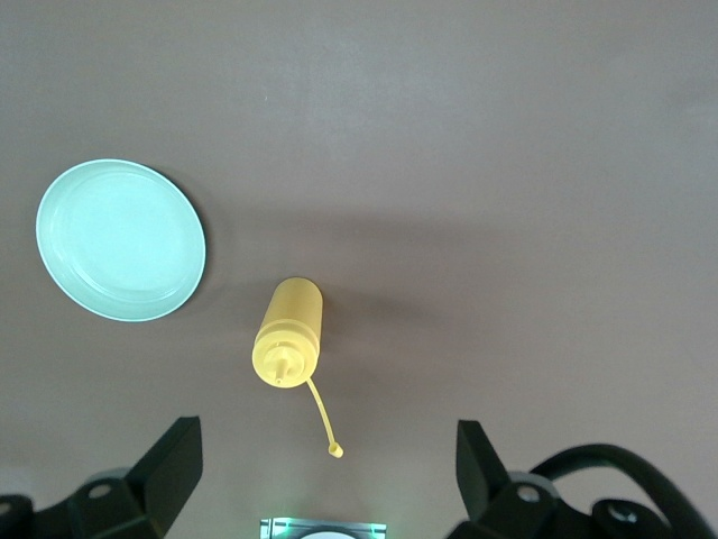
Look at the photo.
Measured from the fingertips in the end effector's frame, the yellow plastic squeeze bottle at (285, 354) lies 5.8 centimetres left, 4.4 centimetres down and 23.5 centimetres forward.
